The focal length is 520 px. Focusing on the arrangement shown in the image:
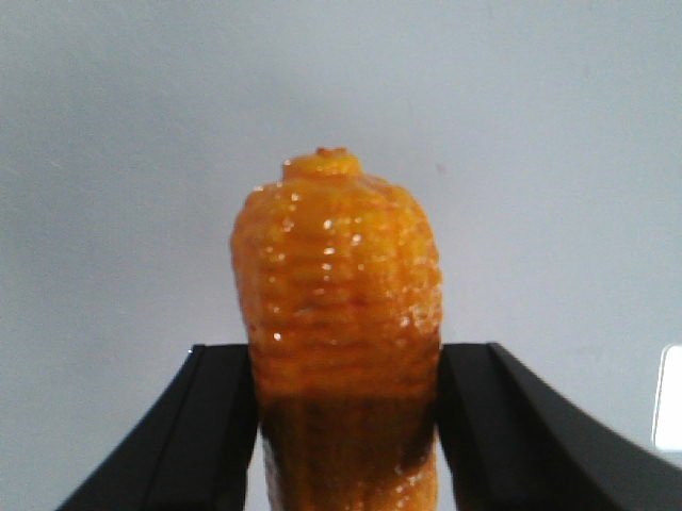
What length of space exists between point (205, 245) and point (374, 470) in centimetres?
10.4

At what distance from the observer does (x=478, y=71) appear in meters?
0.183

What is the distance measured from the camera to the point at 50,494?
0.605 ft

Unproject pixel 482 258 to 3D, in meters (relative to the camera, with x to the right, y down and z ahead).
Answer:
(0.053, 0.006, 0.193)

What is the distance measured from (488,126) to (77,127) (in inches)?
5.42

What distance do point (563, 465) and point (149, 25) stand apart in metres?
0.164

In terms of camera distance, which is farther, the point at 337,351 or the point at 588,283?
the point at 588,283

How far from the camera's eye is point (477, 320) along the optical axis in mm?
196

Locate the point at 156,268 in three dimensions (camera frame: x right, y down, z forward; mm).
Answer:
(-62, 9, 179)

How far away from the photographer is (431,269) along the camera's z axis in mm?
167

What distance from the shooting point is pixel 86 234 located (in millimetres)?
174

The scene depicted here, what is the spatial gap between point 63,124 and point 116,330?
0.070 m

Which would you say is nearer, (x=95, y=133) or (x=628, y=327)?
(x=95, y=133)

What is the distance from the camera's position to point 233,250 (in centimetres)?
10.4

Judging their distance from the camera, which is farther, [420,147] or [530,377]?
[420,147]

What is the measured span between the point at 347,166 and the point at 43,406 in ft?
0.475

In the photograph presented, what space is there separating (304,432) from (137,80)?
0.415 ft

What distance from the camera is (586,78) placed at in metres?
0.188

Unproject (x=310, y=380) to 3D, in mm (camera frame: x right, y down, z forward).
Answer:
(-5, 25, 97)

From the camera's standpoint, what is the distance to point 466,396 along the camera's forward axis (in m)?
0.095

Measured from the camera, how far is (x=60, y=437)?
0.182 m

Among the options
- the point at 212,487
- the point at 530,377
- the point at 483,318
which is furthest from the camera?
the point at 483,318

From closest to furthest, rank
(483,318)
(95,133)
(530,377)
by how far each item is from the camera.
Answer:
(530,377)
(95,133)
(483,318)
